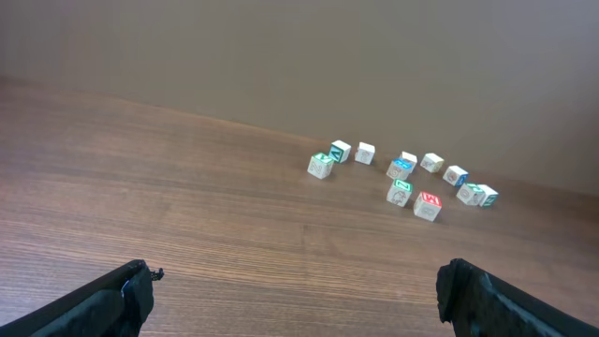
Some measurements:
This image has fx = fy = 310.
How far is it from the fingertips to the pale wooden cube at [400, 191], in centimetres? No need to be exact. 42 centimetres, roughly.
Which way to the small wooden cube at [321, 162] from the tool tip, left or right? Right for the small wooden cube at [321, 162].
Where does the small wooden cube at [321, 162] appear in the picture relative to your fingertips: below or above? In the picture, the small wooden cube at [321, 162] is above the fingertips.
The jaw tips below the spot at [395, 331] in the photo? No.
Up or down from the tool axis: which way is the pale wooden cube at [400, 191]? Move the gripper down.
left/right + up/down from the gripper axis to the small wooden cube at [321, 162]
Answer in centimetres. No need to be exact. Shift 3 centimetres right and 14 centimetres down.
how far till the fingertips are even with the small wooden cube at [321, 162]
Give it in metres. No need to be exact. Something like 0.38 metres.
